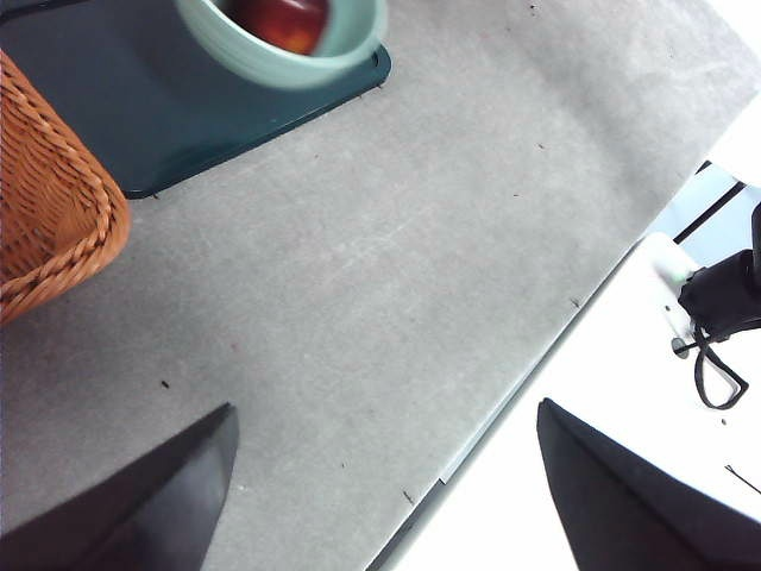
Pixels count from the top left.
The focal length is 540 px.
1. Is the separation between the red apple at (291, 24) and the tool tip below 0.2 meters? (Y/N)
N
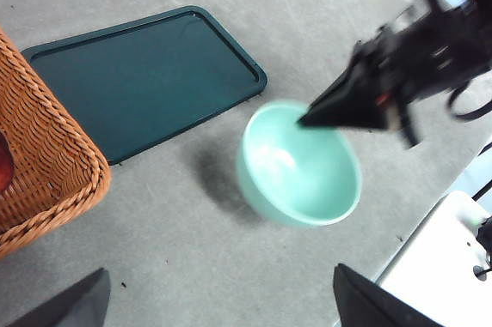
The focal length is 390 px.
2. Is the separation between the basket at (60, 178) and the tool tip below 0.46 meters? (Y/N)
Y
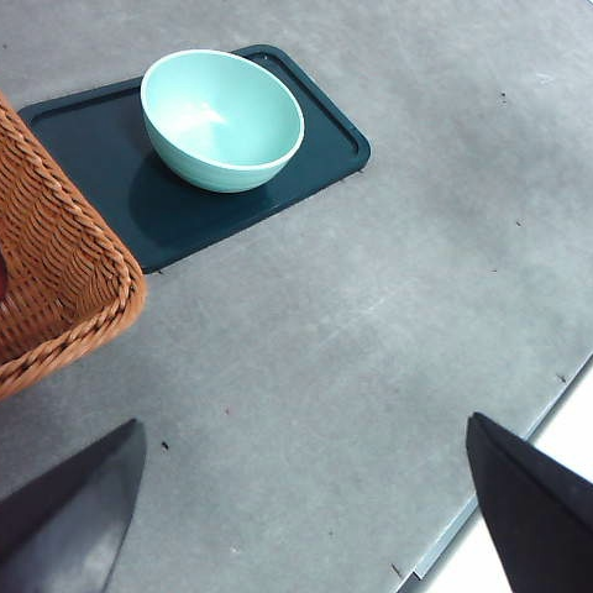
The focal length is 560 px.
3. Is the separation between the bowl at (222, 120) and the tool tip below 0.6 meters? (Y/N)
Y
